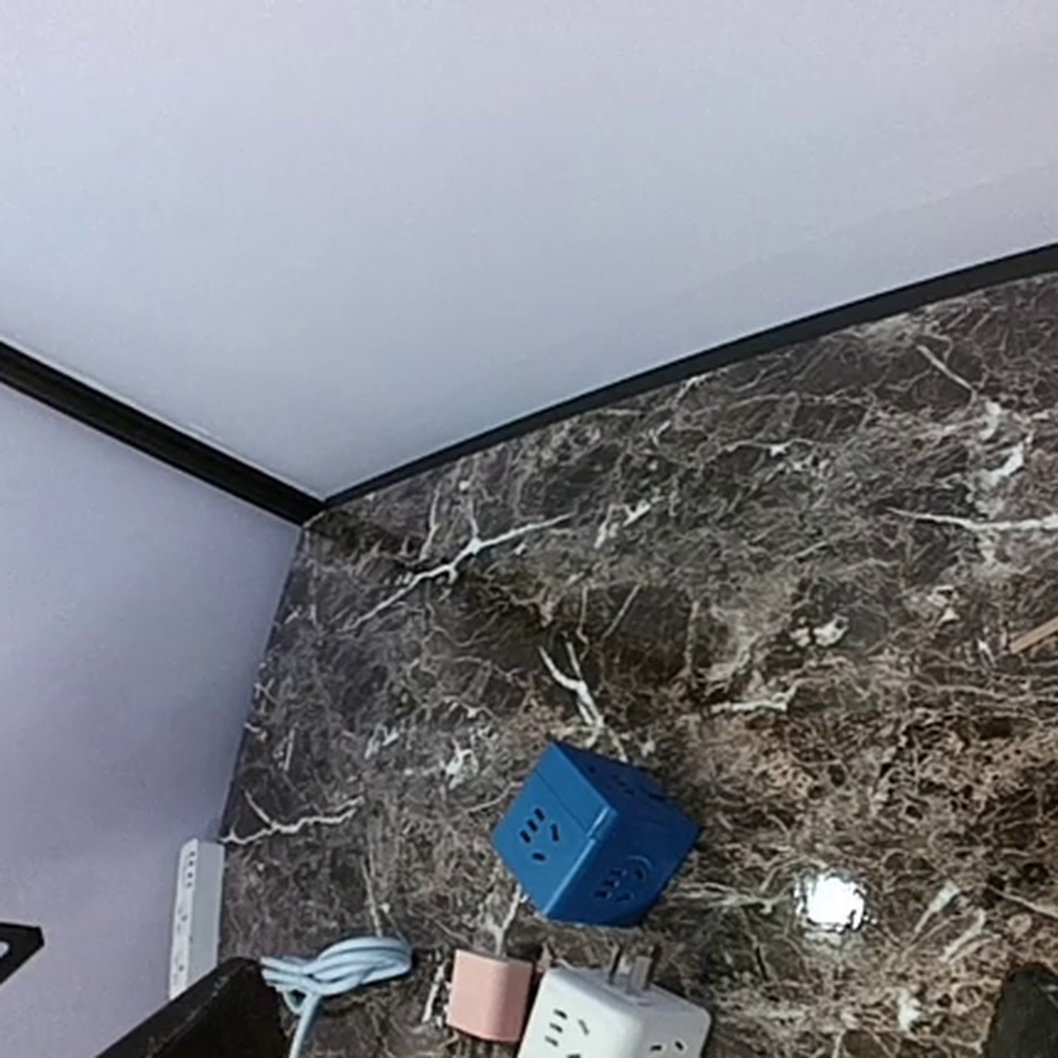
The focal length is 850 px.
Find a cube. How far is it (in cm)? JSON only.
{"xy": [590, 837], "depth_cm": 33.5}
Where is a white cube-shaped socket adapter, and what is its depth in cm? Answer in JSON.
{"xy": [612, 1049], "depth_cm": 29.0}
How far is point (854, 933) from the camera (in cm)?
30.2
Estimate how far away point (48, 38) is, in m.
0.317
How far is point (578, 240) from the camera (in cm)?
44.8
